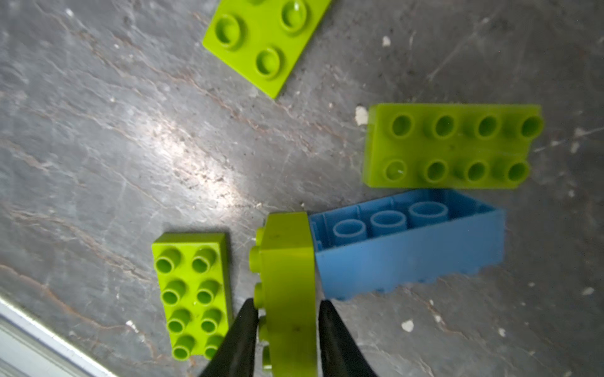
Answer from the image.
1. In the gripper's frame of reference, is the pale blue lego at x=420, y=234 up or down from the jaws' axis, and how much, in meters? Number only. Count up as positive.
+0.042
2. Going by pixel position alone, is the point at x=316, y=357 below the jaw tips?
yes
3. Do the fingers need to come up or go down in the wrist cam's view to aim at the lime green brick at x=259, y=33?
up
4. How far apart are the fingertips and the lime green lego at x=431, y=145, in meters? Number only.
0.088
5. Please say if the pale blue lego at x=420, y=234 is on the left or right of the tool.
right
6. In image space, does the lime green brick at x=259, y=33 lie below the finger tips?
no
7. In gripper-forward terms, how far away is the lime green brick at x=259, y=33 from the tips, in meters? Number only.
0.028
